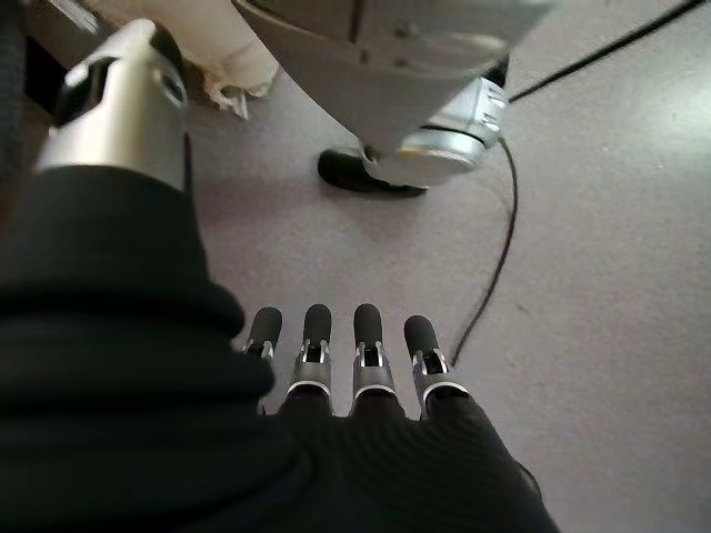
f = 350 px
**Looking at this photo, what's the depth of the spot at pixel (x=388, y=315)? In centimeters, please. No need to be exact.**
Around 60 cm

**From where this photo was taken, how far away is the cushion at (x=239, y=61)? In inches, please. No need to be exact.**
Around 20 in

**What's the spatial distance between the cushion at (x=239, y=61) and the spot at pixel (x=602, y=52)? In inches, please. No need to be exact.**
Around 20 in

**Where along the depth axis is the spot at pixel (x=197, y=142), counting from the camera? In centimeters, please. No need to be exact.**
Around 58 cm

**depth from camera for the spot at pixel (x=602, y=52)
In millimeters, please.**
Around 509 mm

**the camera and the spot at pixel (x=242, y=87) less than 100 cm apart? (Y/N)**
Y

